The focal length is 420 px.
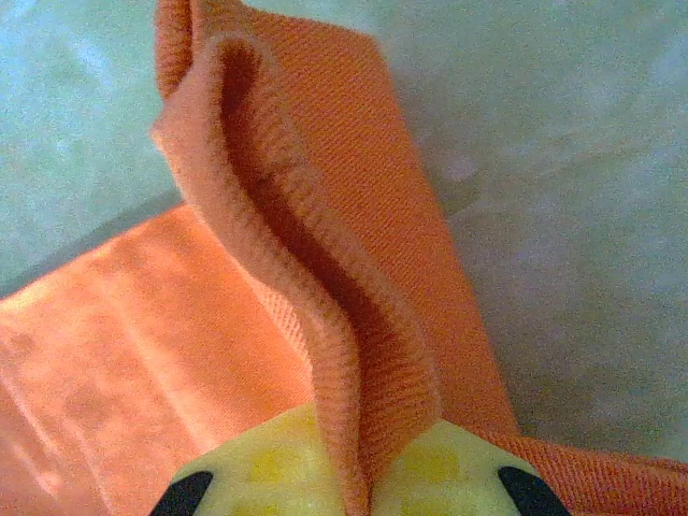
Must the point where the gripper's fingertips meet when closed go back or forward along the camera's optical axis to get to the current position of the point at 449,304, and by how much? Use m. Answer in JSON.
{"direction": "forward", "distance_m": 0.057}

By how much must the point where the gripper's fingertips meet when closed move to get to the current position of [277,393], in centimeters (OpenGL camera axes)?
(-3.8, -3.5, -12.7)

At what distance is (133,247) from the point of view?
0.735ft

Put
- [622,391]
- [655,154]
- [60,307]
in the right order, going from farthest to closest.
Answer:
[60,307], [622,391], [655,154]

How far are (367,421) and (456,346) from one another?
0.08 m

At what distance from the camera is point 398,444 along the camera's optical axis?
0.07 m

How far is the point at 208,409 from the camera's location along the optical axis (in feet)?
0.79

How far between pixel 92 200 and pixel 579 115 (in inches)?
9.43

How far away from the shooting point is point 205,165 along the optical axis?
0.06 m

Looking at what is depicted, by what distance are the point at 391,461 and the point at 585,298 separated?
0.12 meters

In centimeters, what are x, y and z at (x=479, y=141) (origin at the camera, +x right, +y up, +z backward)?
(4.7, 4.2, -14.8)

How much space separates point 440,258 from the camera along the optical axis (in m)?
0.15

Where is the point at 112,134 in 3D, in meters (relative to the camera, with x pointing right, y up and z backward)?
(-0.120, 0.063, -0.213)

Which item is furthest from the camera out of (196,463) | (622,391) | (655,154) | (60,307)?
(60,307)

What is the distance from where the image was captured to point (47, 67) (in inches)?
8.48

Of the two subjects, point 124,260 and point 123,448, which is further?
point 123,448

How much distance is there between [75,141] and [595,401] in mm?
278

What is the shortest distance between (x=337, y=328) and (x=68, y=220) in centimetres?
24.2

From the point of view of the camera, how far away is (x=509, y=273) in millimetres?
158

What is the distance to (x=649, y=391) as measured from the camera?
152mm

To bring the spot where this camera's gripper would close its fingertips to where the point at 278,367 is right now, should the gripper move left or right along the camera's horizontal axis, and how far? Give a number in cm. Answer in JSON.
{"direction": "left", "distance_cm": 3.7}

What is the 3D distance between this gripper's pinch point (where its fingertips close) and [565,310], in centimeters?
10.2

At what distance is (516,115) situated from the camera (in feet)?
0.46

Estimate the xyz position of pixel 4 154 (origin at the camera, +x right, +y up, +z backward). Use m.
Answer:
(-0.206, 0.063, -0.250)

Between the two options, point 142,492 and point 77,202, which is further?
point 142,492
